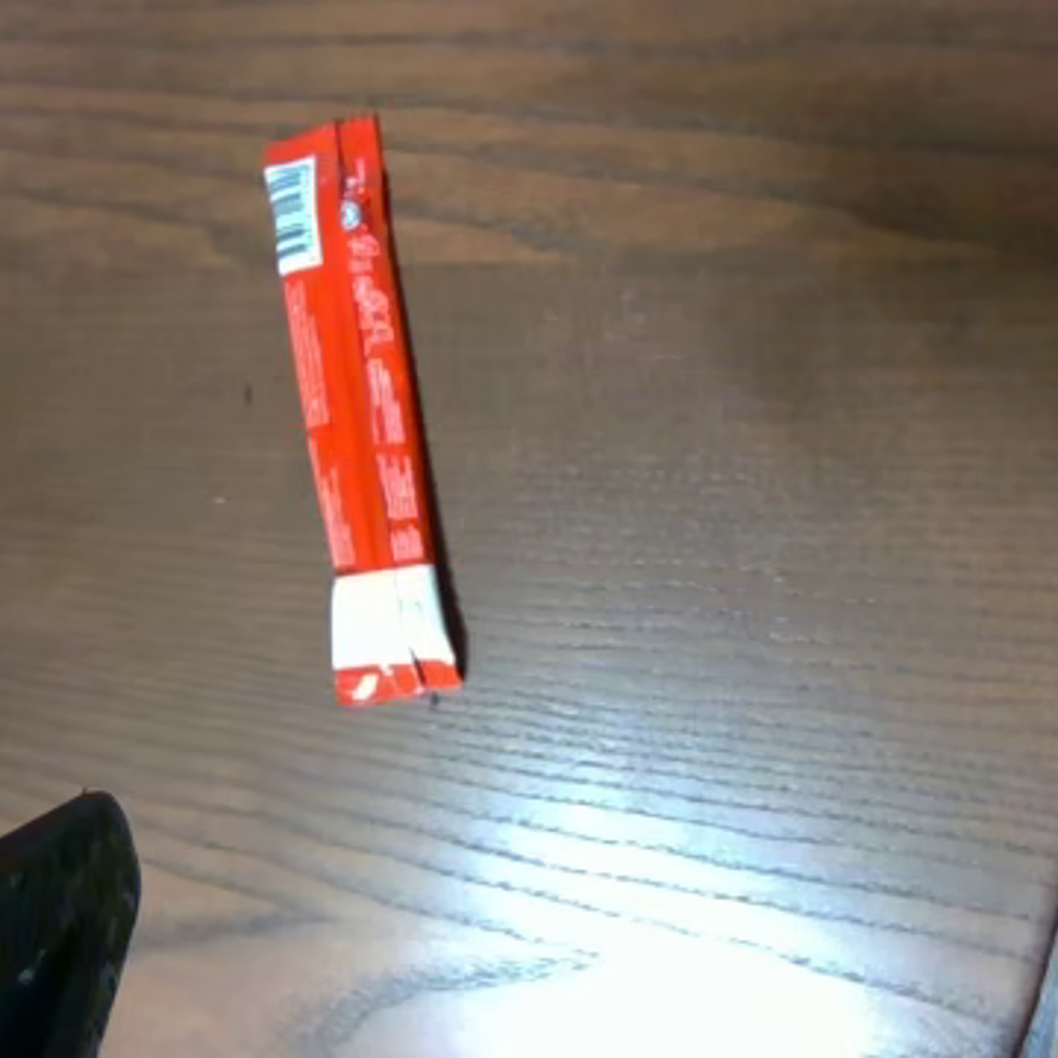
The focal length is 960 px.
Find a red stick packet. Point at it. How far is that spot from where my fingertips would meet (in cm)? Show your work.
Where the fingertips would meet: pixel (594, 874), depth ≈ 9.5 cm
Red stick packet: pixel (392, 656), depth ≈ 25.4 cm
Forward = object depth - fingertip depth = 25.4 - 9.5 = 15.9 cm
Right of the fingertips ≈ -5.4 cm
Down from the fingertips ≈ 0.0 cm
Total distance = √(forward² + right² + down²) = √(15.9² + (-5.4)² + 0.0²) = 16.8 cm
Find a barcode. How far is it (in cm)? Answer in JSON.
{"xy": [289, 177], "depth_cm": 26.0}
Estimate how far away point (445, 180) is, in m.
0.25
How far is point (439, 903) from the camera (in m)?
0.25
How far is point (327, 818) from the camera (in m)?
0.26
